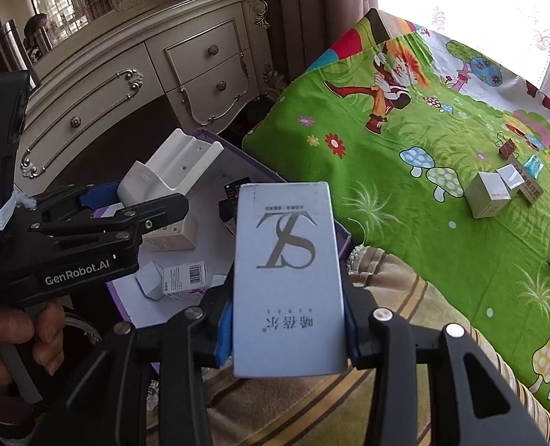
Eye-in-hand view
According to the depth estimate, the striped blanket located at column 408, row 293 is 15.8 cm from the camera.
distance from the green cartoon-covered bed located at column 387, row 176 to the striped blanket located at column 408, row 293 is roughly 16.5 cm
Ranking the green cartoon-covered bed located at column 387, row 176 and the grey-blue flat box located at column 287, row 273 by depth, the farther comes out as the green cartoon-covered bed.
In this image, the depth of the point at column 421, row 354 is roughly 6.3 cm.
